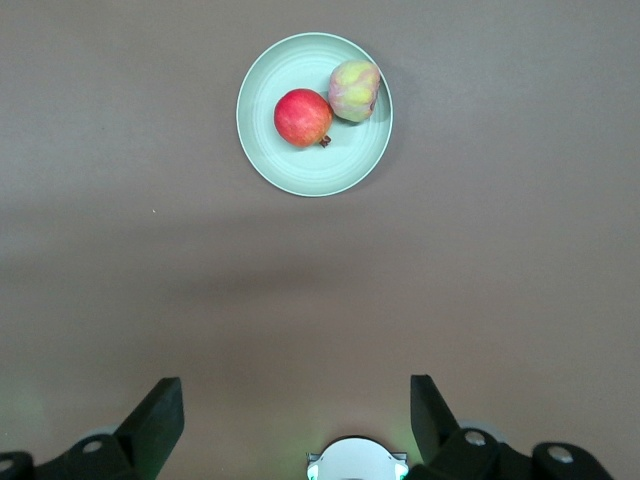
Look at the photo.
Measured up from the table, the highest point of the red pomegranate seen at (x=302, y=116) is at 7.1 centimeters.
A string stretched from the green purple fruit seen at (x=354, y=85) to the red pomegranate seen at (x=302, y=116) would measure 7.7 centimeters.
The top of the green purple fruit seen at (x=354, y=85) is 7.7 centimeters above the table.
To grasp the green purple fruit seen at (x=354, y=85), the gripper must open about 6.2 centimeters.
